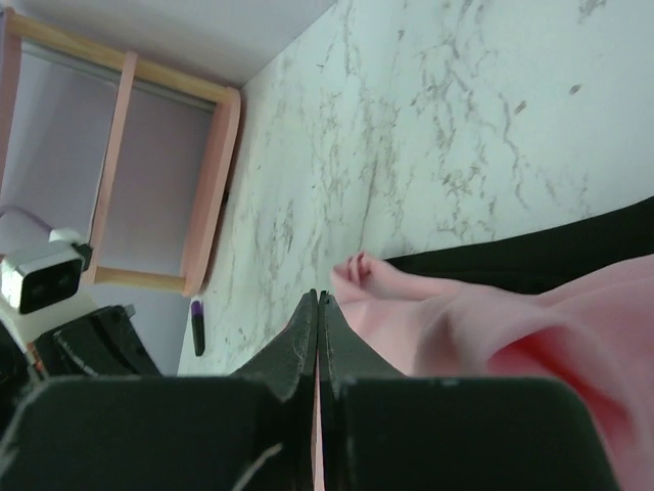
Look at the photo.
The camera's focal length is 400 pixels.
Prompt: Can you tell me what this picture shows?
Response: A black gripper is held over a marble-patterned surface with pink and black fabric on it, with a wooden frame and part of another robot arm to the left.

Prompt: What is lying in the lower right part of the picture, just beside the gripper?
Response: Pink fabric

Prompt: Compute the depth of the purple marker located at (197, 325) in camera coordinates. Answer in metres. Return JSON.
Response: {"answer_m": 0.693}

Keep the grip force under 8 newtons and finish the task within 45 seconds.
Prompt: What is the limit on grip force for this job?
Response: 8 newtons

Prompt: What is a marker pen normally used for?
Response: It is used for writing or drawing on surfaces.

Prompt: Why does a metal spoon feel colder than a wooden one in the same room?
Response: Metal conducts heat away from your hand faster than wood does.

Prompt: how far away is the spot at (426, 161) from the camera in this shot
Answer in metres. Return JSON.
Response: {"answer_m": 0.260}

